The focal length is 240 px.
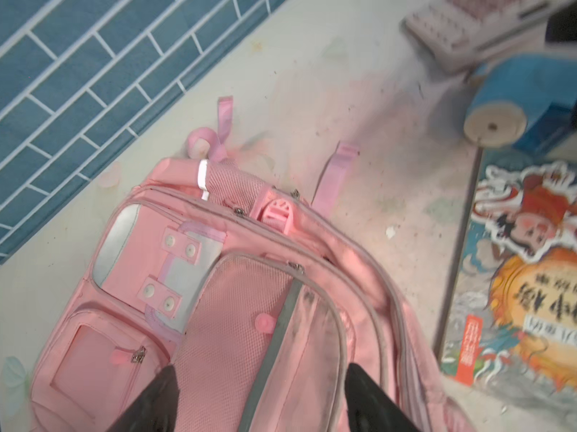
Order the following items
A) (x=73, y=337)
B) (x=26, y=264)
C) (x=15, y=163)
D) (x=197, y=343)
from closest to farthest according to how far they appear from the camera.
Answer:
(x=197, y=343), (x=73, y=337), (x=15, y=163), (x=26, y=264)

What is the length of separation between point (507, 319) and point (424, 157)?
0.176m

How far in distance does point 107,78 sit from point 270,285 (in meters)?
0.411

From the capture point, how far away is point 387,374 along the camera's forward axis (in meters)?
0.191

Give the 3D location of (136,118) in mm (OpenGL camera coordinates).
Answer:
(-290, 172, -440)

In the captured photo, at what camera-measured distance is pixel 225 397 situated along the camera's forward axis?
0.624 feet

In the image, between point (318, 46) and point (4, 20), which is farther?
point (318, 46)

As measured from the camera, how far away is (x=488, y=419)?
0.223m

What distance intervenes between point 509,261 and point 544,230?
44mm

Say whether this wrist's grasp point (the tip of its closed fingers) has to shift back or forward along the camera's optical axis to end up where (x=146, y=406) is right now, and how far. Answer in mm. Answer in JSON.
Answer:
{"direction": "back", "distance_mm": 26}

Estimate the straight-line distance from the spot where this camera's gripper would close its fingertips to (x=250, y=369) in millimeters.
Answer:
126

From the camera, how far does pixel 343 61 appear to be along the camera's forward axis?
15.65 inches

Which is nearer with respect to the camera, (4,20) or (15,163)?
(4,20)

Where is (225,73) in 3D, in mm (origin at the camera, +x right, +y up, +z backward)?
(-117, 236, -439)

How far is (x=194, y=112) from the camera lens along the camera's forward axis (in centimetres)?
42.1

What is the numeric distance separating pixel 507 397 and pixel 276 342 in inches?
8.30

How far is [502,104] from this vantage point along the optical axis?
272 mm

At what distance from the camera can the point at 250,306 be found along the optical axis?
0.718ft

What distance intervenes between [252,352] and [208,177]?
0.645 feet

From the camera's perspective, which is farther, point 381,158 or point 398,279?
point 381,158

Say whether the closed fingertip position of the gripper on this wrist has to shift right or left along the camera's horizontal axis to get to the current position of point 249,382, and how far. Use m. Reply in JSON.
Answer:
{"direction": "left", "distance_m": 0.021}

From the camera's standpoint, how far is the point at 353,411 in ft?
0.264

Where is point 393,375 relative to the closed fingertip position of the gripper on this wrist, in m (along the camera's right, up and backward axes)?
(0.095, -0.062, -0.107)

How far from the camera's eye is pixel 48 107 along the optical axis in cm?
33.8

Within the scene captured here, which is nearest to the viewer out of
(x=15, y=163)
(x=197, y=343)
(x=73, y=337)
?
(x=197, y=343)

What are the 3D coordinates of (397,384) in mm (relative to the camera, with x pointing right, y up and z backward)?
(85, -126, -195)

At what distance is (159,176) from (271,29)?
0.324m
